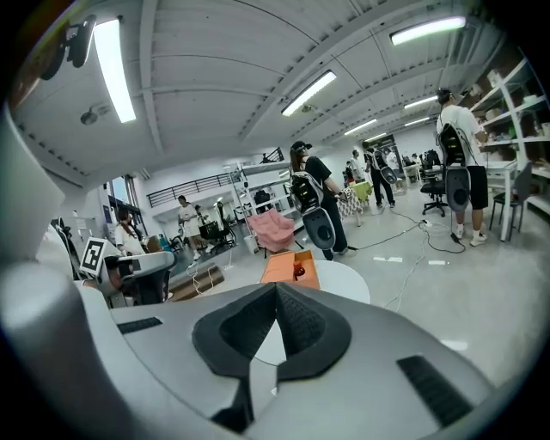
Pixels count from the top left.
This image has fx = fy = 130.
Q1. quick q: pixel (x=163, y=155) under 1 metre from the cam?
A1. no

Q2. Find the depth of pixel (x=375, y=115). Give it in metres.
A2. The depth is 3.21 metres.

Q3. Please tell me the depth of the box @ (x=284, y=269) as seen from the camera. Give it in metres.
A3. The box @ (x=284, y=269) sits about 0.55 metres away.

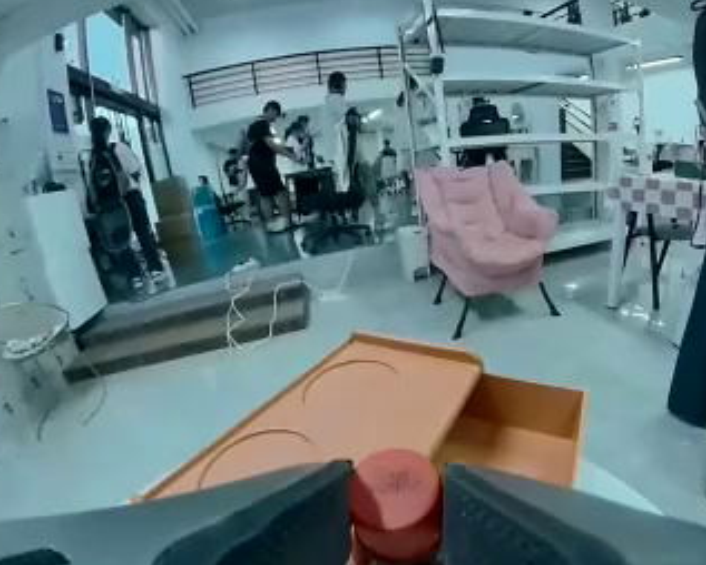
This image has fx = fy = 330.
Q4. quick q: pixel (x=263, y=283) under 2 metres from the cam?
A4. no

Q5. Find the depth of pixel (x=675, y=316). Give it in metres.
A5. The depth is 1.42 metres.

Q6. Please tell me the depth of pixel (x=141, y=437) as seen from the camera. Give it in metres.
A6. Pixel (x=141, y=437) sits about 1.47 metres away.

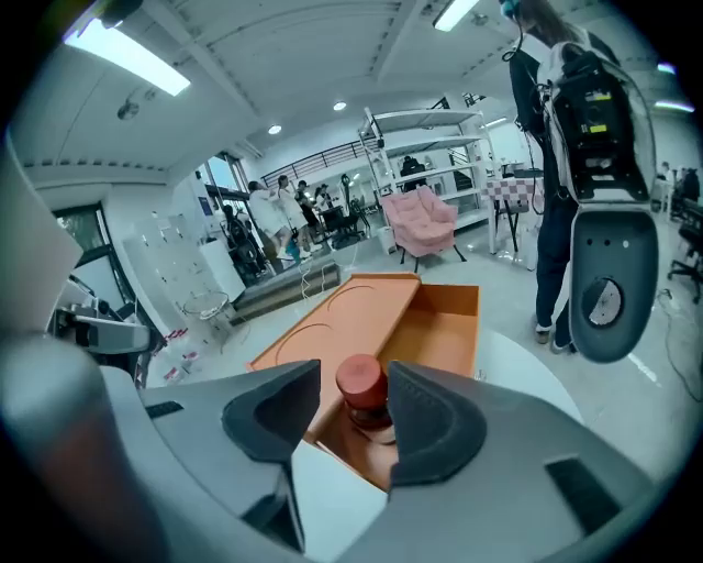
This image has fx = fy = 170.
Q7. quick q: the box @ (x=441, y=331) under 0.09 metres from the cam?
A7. no

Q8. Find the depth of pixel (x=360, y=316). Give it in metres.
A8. The depth is 0.23 metres.

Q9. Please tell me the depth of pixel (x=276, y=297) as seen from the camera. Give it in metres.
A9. Pixel (x=276, y=297) sits about 2.36 metres away.

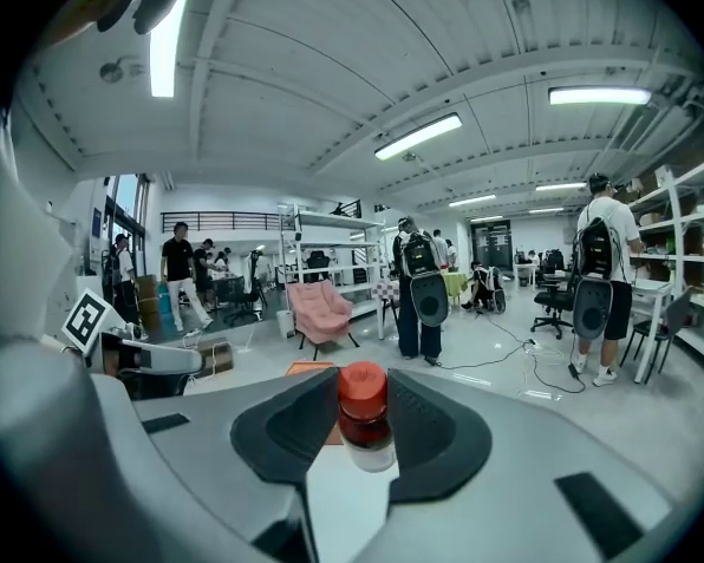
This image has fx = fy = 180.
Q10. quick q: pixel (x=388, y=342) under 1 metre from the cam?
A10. no

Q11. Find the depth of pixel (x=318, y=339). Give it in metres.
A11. The depth is 1.94 metres.

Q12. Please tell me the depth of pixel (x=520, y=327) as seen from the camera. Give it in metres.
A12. Pixel (x=520, y=327) sits about 1.95 metres away.

